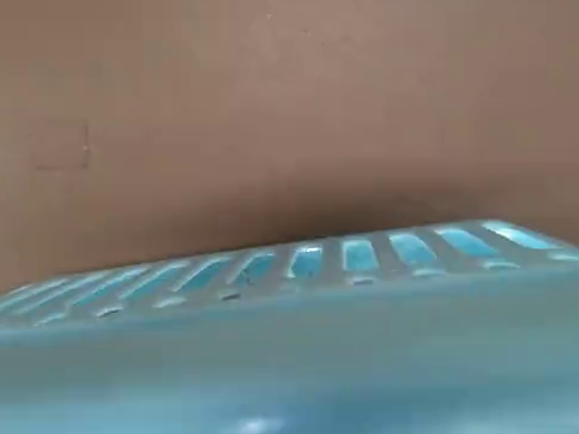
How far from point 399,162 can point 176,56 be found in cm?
11.2

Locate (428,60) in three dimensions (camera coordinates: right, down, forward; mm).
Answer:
(61, -69, 199)

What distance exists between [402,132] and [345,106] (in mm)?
28

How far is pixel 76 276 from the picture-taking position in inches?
8.89

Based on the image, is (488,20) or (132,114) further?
(132,114)

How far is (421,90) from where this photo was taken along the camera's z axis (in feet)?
0.662

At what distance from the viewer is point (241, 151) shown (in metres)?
0.215

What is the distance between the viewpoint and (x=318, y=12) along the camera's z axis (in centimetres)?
19.9

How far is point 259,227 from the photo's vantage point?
221 millimetres

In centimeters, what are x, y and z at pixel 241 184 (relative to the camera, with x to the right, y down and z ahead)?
(-2.2, -1.6, 21.8)

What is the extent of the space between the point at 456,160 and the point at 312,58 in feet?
0.260

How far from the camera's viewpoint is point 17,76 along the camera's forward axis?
0.712 ft

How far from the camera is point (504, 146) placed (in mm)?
203

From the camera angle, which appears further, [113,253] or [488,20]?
[113,253]

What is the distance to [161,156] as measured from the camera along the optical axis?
0.219 m

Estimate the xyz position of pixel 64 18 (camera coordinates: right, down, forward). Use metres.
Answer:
(-0.103, -0.091, 0.210)

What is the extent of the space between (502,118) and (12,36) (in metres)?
0.227

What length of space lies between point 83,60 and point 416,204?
6.60 inches

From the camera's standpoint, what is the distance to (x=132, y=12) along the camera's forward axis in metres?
0.207

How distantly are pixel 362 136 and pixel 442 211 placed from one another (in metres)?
0.051
